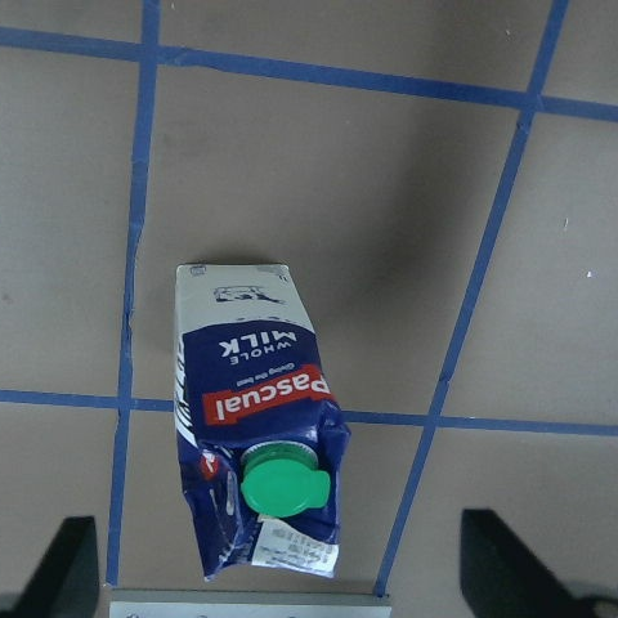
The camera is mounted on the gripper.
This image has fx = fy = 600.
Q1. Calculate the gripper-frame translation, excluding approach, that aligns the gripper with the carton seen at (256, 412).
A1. Left 0.2 centimeters, up 0.7 centimeters.

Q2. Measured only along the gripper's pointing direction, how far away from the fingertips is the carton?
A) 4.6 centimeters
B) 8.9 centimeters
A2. B)

